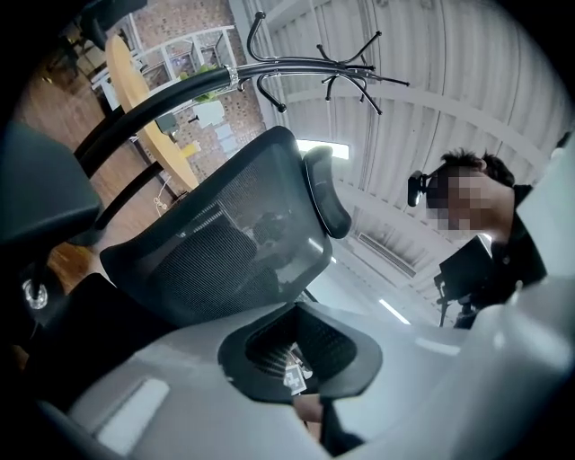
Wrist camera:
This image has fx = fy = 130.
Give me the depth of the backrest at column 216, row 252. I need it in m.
0.24
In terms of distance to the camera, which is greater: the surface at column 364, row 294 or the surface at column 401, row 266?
surface at column 364, row 294
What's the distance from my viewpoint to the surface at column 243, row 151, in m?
0.24
